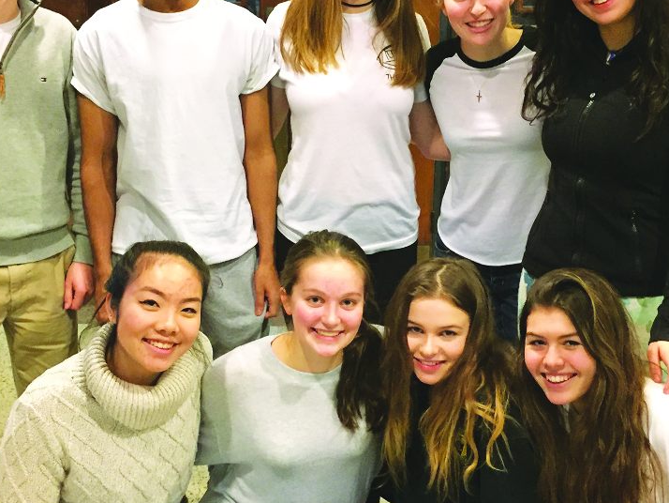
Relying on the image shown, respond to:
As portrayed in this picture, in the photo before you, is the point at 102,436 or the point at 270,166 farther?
the point at 270,166

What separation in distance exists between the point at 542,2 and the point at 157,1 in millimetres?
824

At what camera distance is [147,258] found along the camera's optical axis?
1.71 meters

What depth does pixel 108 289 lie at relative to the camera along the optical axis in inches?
71.9

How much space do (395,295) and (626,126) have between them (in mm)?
564

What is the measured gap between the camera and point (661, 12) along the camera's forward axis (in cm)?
173

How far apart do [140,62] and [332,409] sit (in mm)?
835

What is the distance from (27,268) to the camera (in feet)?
6.73

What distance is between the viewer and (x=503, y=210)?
2.14 metres

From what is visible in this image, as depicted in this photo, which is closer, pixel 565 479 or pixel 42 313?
pixel 565 479

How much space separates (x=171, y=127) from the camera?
1.95 meters

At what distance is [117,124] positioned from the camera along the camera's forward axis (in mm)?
2034

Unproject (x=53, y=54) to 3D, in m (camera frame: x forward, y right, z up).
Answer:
(2.02, -0.62, 0.43)

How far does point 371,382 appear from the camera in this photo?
188 cm

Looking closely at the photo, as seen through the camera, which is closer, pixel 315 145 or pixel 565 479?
pixel 565 479

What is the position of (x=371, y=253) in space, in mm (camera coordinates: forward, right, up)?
(2145, 88, -6)

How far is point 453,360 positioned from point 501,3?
0.81 m

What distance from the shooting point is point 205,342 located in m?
1.91

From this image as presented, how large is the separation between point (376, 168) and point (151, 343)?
692mm

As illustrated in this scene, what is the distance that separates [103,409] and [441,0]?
3.87 ft

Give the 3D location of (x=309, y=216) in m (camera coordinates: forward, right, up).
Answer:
(2.11, -0.06, 0.08)
